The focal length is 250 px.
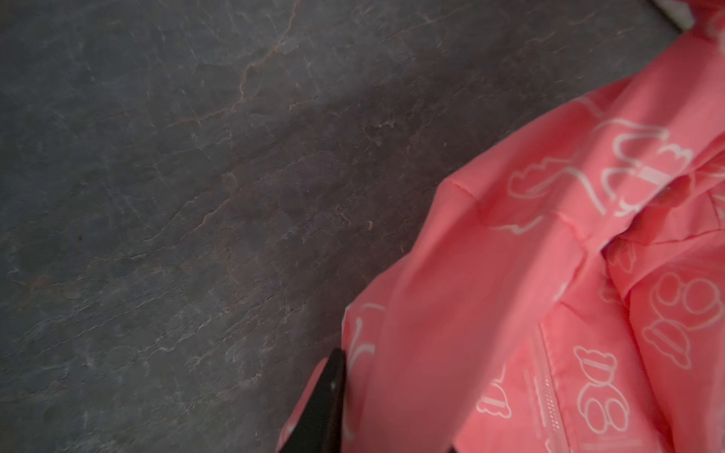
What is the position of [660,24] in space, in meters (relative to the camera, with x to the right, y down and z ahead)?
(0.419, -0.260, 0.356)

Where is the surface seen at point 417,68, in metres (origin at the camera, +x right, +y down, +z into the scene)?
(0.064, -0.170, 0.301)

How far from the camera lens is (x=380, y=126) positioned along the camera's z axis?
283mm

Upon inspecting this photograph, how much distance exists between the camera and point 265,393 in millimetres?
230

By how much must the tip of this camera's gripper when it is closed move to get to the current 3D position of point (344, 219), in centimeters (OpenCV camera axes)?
(-2.0, -5.3, 16.6)

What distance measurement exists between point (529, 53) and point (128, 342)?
1.735ft

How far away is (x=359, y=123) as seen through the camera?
11.08 inches

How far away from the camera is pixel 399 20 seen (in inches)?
12.23

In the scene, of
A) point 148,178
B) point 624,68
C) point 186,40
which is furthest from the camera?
point 624,68

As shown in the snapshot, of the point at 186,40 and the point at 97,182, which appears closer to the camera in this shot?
the point at 97,182

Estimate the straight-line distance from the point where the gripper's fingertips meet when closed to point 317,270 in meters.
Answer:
0.16

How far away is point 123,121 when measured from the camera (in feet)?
0.85

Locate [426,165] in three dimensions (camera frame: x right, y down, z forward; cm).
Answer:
(6.9, -5.7, 27.9)

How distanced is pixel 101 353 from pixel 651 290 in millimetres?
459

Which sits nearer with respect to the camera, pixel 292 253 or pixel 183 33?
pixel 292 253

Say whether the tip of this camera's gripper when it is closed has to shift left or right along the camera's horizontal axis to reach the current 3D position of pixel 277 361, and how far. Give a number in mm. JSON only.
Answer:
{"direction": "left", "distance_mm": 80}

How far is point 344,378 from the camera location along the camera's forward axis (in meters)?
0.08

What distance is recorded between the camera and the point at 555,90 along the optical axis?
0.32 m

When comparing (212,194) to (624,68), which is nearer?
(212,194)

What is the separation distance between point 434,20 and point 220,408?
0.46 meters

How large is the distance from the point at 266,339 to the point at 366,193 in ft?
0.54

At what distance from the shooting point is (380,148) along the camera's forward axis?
0.28 meters

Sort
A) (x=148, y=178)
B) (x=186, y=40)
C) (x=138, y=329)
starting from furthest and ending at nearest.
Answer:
(x=186, y=40) → (x=148, y=178) → (x=138, y=329)

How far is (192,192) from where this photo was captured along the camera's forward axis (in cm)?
25.4

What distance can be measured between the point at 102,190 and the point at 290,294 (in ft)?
0.68

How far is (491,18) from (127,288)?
0.50 metres

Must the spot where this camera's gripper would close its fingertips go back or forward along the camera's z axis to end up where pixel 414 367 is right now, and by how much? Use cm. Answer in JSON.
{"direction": "back", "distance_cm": 2.3}
